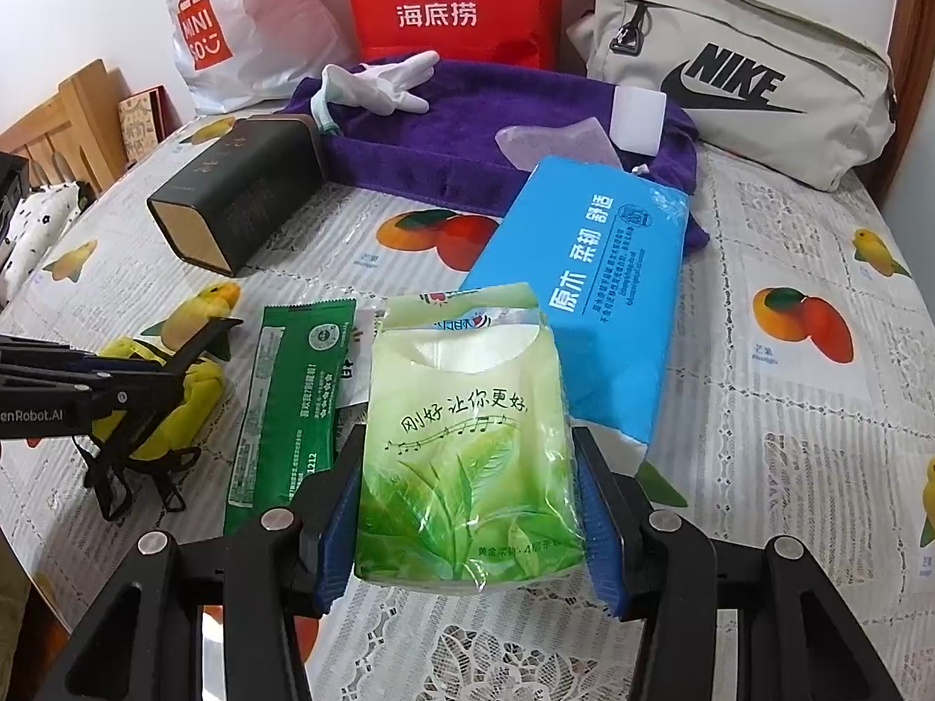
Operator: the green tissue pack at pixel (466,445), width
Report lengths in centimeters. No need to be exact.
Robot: around 5 centimeters
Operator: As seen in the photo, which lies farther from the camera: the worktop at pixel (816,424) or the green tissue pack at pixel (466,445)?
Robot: the worktop
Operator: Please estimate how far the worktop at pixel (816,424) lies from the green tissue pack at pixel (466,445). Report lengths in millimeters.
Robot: around 205 millimeters
